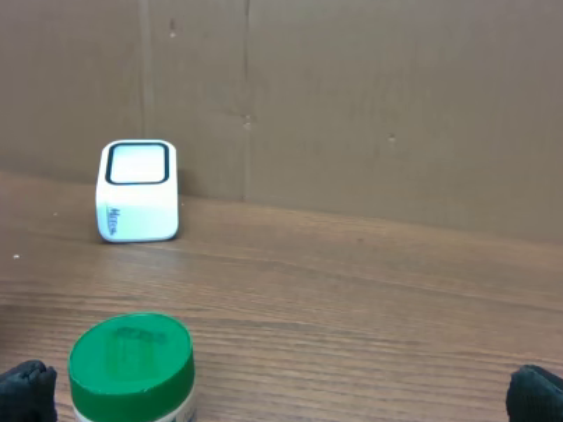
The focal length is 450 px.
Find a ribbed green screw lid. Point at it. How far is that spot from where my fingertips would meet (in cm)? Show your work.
Where the fingertips would meet: pixel (291, 386), depth ≈ 9.5 cm
Ribbed green screw lid: pixel (133, 352), depth ≈ 24.7 cm
Forward = object depth − fingertip depth = 24.7 − 9.5 = 15.2 cm
Right of the fingertips ≈ -8.6 cm
Down from the fingertips ≈ 3.8 cm
Distance = √(forward² + right² + down²) = √(15.2² + (-8.6)² + 3.8²) = 17.9 cm
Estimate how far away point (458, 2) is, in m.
0.512
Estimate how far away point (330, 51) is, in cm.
55.8
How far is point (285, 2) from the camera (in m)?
0.545
